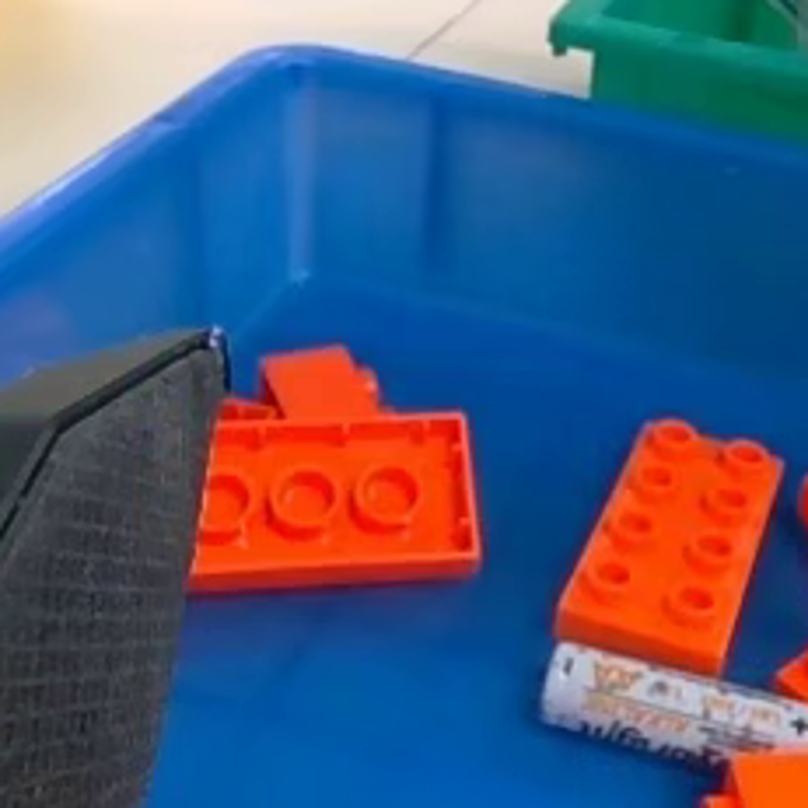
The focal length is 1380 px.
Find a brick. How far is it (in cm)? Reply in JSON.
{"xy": [673, 540], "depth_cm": 26.2}
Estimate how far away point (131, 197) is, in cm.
26.9
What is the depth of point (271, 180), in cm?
32.6
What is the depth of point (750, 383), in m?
0.330
